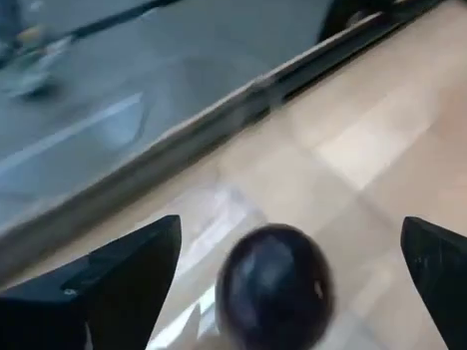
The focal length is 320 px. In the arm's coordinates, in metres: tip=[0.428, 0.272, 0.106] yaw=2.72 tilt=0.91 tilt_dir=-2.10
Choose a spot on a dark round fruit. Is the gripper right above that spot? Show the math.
Dark round fruit: at (274, 288)
Spot straight below the gripper: (273, 270)
Offset right in the image ≈ 0.001 m
Offset up in the image ≈ -0.007 m
Image right, in the arm's axes = (cos(yaw), sin(yaw)) = (cos(2.72), sin(2.72)) = (-0.912, 0.409)
Image up, in the arm's axes = (-sin(yaw), cos(yaw)) = (-0.409, -0.912)
Move = offset right * image right + offset up * image up = 0.001 * (-0.912, 0.409) + (-0.007) * (-0.409, -0.912) = (0.002, 0.007) m
Target = tip + move = (0.428, 0.272) + (0.002, 0.007) = (0.430, 0.279) m
Distance to move = sqrt(0.002^2 + 0.007^2) = 0.007 m
Lined up (within 0.02 m)? 0.007 < 0.02, so yes
